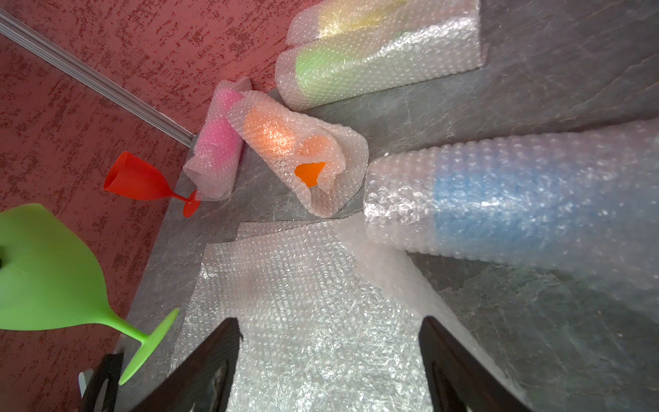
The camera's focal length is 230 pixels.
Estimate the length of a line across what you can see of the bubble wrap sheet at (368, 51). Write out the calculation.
Real size ≈ 30.2 cm
Opposite edges: (275, 74), (479, 25)
Size in the image = √((479 − 275)² + (74 − 25)²) = 210 px
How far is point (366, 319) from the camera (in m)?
0.252
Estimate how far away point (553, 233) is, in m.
0.146
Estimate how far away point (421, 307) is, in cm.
22.9
